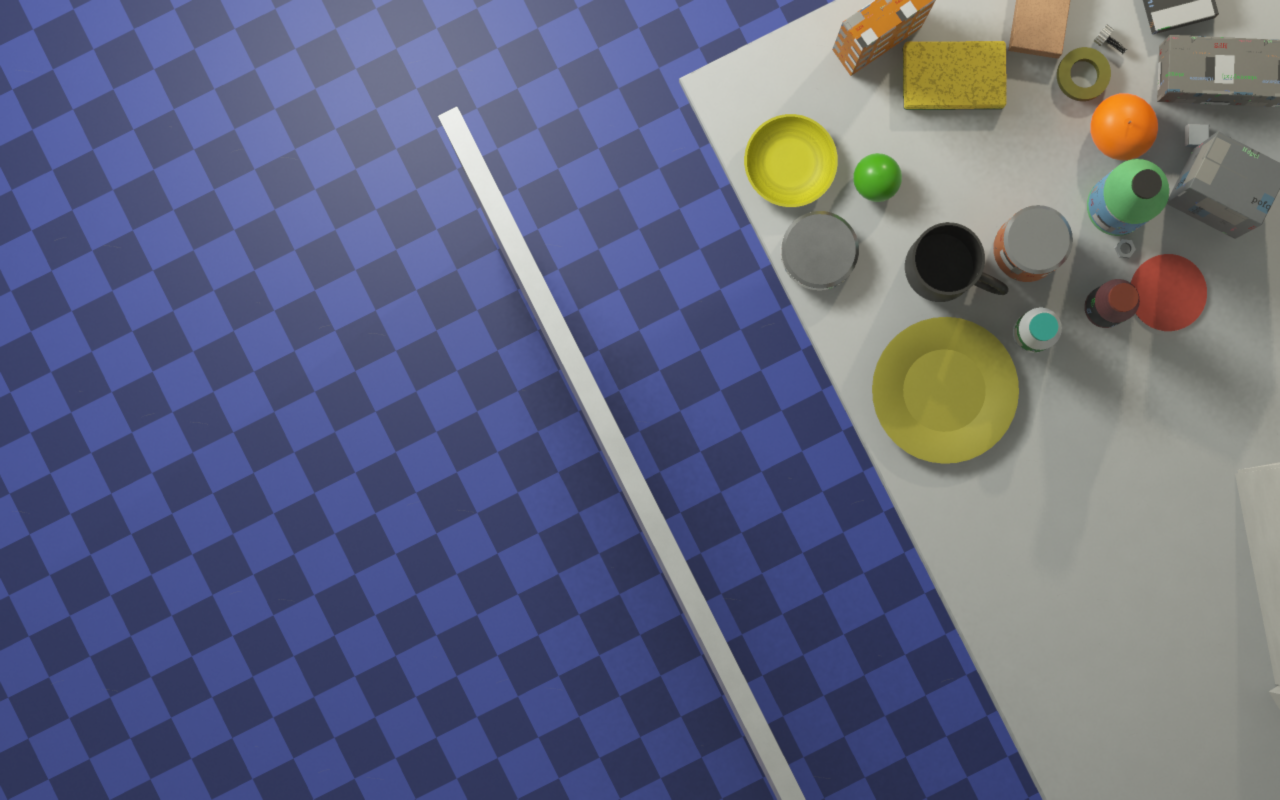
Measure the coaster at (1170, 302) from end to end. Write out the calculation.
Physical size ≈ 8.5 cm
Edges: (1163, 254), (1175, 330)
Size in the image = √((1175 - 1163)² + (330 - 254)²) = 77 px
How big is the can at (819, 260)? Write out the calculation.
Physical size ≈ 8.5 cm
Edges: (819, 211), (819, 289)
Size in the image = 289 - 211 = 78 px
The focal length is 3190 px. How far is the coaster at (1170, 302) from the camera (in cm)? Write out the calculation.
Depth = focal length · physical size / size in the image = 3190 · 8.5 / 77 = 352.1 cm
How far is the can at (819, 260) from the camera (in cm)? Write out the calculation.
Depth = focal length · physical size / size in the image = 3190 · 8.5 / 78 = 347.6 cm
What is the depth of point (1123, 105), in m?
3.465
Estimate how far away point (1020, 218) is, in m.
3.411
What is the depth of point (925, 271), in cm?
351.5
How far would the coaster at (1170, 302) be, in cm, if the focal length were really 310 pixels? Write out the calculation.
Depth = focal length · physical size / size in the image = 310 · 8.5 / 77 = 34.2 cm
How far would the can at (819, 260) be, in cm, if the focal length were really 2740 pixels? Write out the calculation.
Depth = focal length · physical size / size in the image = 2740 · 8.5 / 78 = 298.6 cm
